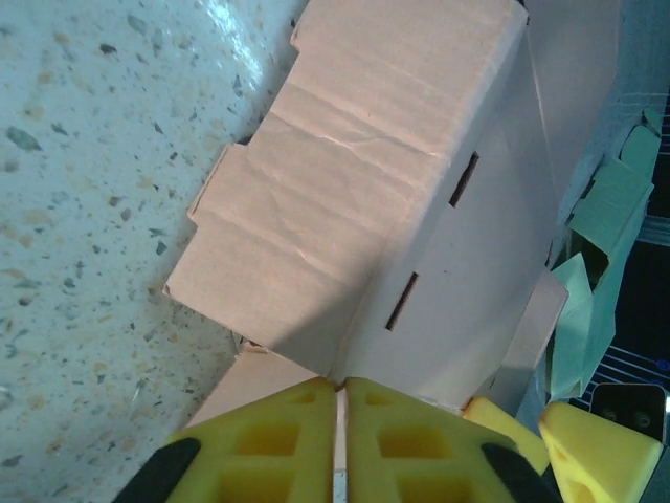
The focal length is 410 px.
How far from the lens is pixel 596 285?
33.6 cm

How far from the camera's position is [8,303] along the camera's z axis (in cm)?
6.6

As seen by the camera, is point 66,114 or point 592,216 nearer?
point 66,114

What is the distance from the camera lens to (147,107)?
0.245 feet

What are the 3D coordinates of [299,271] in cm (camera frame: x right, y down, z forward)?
(-0.7, 0.4, 8.7)

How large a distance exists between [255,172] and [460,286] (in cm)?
10.1

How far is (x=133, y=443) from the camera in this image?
0.293ft

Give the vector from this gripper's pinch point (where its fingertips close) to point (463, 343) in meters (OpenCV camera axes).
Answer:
(0.056, 0.007, 0.089)

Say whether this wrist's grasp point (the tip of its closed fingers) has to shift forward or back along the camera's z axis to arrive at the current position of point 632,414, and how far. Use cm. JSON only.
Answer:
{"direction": "forward", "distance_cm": 13.3}

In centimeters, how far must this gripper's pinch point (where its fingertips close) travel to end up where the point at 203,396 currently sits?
3.5

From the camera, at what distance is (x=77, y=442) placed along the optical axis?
0.263 ft

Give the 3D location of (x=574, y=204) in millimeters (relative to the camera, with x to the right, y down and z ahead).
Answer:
(192, -37, 324)

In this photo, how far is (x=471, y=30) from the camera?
0.090 m

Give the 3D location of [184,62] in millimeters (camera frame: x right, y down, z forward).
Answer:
(-29, -36, 77)

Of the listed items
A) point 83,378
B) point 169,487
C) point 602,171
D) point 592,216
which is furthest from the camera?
point 602,171

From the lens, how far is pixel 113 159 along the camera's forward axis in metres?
0.073

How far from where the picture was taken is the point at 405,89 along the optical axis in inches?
3.52

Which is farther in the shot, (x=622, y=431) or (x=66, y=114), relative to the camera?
(x=622, y=431)

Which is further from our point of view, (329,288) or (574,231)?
(574,231)

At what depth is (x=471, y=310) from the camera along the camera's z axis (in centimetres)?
17.8

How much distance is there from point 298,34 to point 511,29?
0.160 ft

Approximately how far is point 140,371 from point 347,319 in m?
0.046

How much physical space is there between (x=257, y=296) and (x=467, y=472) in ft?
0.168

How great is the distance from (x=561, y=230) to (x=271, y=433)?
0.310 meters

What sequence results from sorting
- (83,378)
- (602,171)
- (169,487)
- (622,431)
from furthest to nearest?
(602,171) → (622,431) → (83,378) → (169,487)

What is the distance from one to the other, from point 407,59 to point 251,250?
0.178 feet

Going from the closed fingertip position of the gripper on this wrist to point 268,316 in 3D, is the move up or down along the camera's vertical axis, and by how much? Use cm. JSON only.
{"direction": "up", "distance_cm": 2.0}
